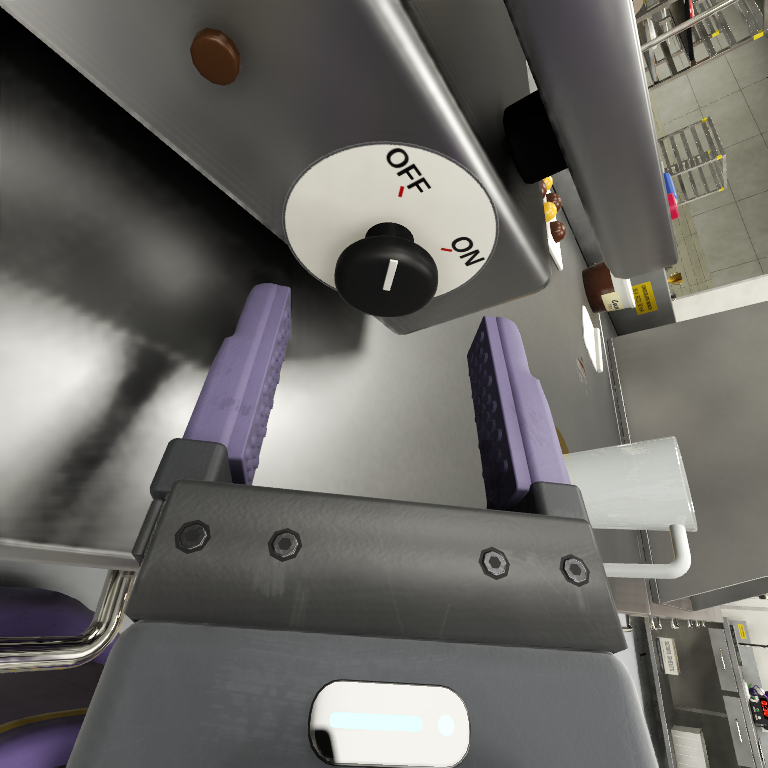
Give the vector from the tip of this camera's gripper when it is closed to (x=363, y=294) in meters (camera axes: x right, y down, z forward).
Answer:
(-0.007, -0.012, 0.016)

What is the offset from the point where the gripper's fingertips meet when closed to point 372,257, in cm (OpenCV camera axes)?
(-0.4, -1.9, 0.1)

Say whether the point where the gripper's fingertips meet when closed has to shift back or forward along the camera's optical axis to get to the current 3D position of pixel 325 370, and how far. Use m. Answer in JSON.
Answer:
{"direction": "forward", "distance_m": 0.059}

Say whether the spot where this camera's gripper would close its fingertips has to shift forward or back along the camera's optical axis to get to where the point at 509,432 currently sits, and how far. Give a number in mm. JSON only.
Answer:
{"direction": "back", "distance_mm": 31}

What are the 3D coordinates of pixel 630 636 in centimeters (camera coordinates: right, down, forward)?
(255.1, 261.4, 456.5)

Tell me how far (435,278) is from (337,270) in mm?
31

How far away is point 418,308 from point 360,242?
0.101 ft

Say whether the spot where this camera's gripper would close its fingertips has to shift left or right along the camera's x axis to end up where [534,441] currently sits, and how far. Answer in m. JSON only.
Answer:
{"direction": "right", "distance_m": 0.033}

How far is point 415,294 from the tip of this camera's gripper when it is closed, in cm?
2.1

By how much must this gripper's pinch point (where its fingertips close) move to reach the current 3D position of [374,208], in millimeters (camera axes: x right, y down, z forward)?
(-3, -38, 12)

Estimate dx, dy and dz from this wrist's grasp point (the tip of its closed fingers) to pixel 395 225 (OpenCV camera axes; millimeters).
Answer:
(4, -34, 16)

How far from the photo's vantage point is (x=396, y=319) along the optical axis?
0.197 m

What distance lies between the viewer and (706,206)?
1680.0 cm

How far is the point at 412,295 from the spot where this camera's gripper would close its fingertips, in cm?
2.0

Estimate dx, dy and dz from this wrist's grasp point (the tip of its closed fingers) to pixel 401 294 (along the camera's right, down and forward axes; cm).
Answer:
(0.5, -1.1, 1.5)

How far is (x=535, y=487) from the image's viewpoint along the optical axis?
88mm

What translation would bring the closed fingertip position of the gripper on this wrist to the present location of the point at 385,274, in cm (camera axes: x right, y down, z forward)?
(0.0, -1.6, 0.6)

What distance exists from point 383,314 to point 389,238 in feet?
0.099

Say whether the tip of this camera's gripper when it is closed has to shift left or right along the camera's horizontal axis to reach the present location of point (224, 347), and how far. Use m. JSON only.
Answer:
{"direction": "left", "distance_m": 0.037}

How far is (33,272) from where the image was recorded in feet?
0.352
